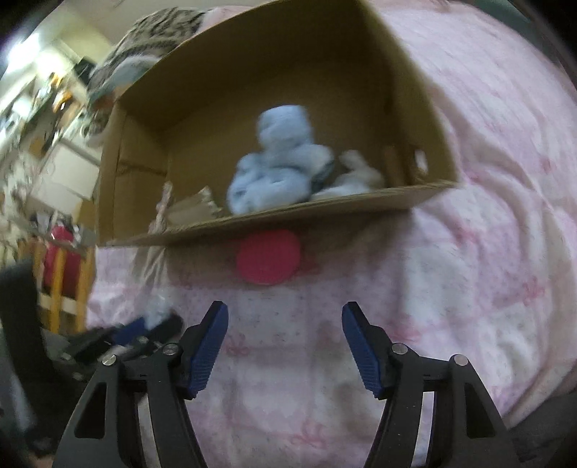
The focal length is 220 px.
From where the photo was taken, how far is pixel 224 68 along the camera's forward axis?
171 millimetres

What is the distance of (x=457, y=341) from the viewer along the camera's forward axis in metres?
0.108

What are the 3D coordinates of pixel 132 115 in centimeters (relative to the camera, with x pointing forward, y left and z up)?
(19.1, 19.5, 17.1)

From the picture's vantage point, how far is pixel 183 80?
173 millimetres

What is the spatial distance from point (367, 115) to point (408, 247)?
0.423 feet

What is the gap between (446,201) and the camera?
0.143 m

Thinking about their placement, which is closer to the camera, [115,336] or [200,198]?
[115,336]

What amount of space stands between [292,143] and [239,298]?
13.2 cm

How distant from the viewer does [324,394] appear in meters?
0.128

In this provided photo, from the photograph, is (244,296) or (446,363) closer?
(446,363)

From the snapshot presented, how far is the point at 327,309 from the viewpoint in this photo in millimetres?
156

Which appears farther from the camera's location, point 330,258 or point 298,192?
point 330,258

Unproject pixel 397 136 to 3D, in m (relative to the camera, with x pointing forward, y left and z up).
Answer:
(0.148, -0.091, 0.093)

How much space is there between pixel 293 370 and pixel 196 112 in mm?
318

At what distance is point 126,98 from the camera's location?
0.164 metres

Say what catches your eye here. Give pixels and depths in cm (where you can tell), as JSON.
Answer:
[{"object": "pink floral bedspread", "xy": [487, 234]}, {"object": "box", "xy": [325, 207]}, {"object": "blue plush", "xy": [278, 162], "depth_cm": 13.1}]

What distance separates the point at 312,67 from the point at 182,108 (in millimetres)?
172

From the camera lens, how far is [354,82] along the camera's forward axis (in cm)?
17.2
